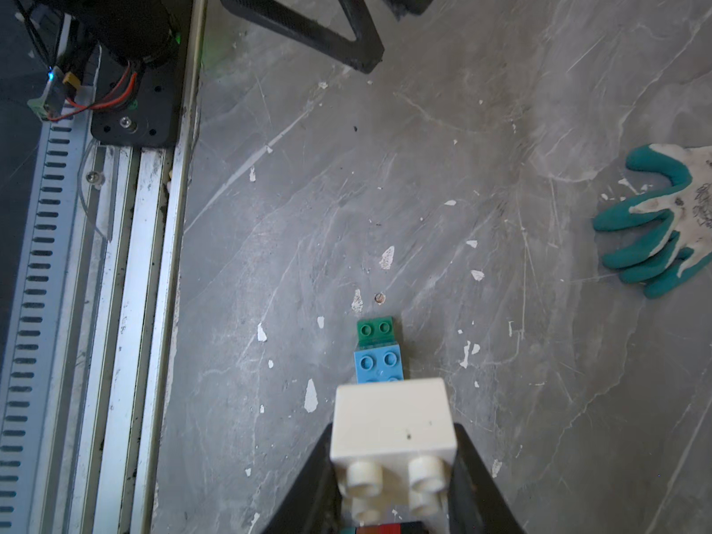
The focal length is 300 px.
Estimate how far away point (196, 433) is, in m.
0.27
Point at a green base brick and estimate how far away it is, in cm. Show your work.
Location: (375, 330)
Opposite edges: (357, 335), (393, 329)
Size in the image = sqrt((393 - 357)**2 + (335 - 329)**2) = 36 px
Real size ~ 3.2 cm
Depth = focal length * real size / size in the image = 300 * 3.2 / 36 = 26.7 cm
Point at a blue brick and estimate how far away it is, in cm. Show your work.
Location: (372, 360)
Opposite edges: (355, 367), (401, 361)
Size in the image = sqrt((401 - 355)**2 + (367 - 361)**2) = 46 px
Real size ~ 3.7 cm
Depth = focal length * real size / size in the image = 300 * 3.7 / 46 = 24.1 cm
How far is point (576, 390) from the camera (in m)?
0.29
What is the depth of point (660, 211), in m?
0.29
